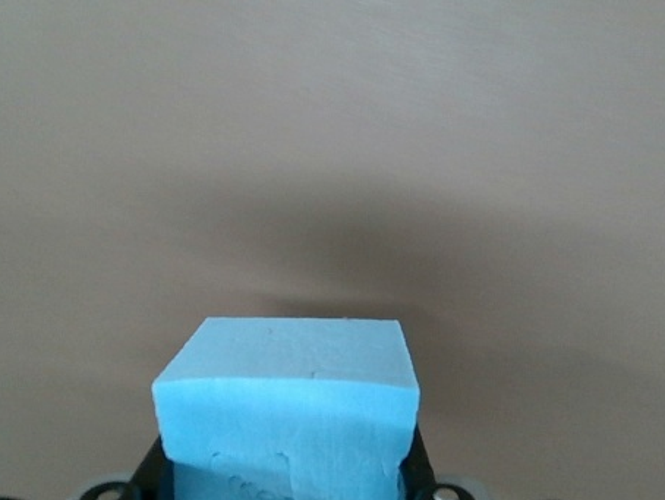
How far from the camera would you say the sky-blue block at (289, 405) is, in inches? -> 5.0 inches
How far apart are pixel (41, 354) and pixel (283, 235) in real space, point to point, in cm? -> 13.8 centimetres
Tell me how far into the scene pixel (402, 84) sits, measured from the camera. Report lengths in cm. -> 23.7 centimetres
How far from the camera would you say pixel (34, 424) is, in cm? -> 29.1 centimetres
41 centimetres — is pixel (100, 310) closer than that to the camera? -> yes
